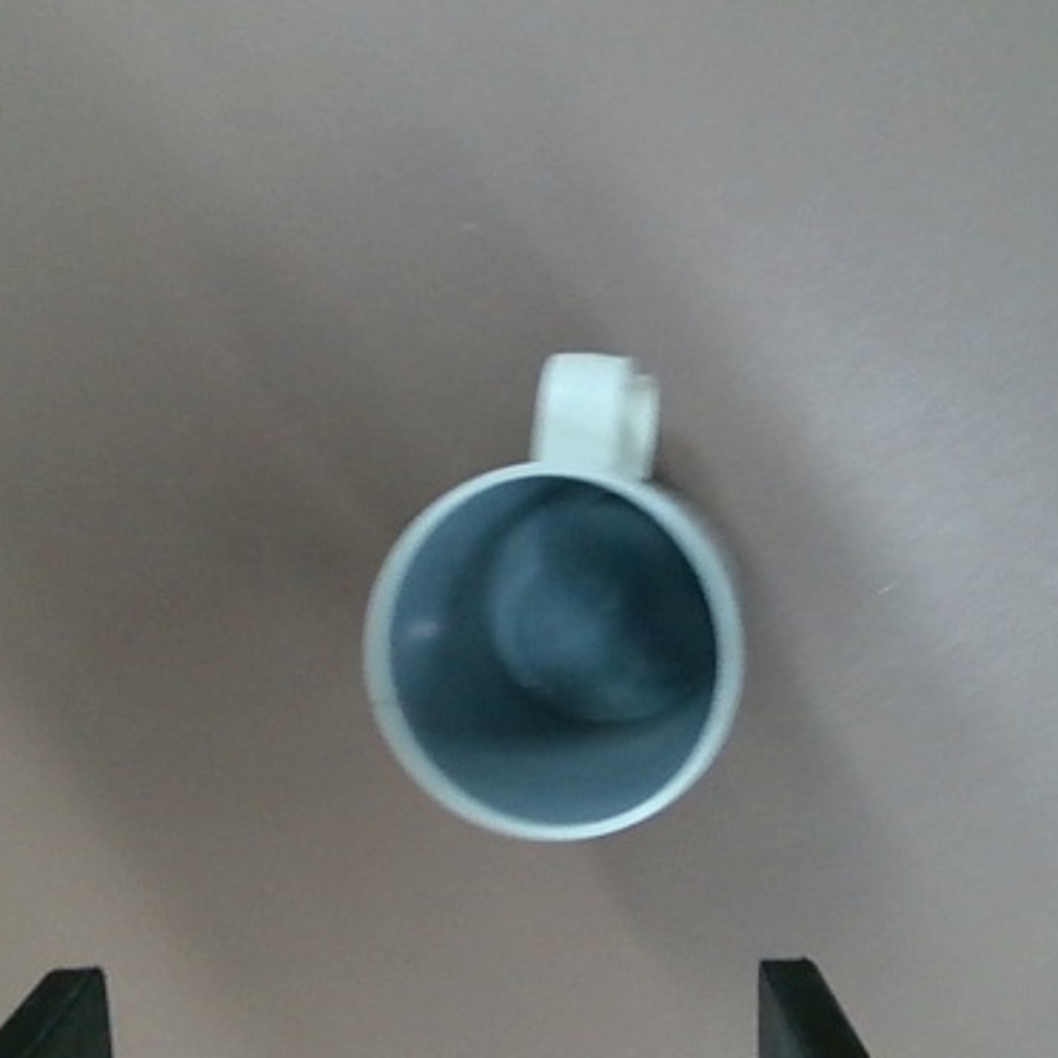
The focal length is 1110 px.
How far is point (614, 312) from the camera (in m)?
0.325
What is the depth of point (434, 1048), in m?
0.362
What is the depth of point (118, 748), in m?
0.378
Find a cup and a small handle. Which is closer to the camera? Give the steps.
Cup: pixel (551, 617), depth ≈ 33.4 cm
Small handle: pixel (597, 400), depth ≈ 26.5 cm
Compare the depths: 26.5 < 33.4
Closer: small handle
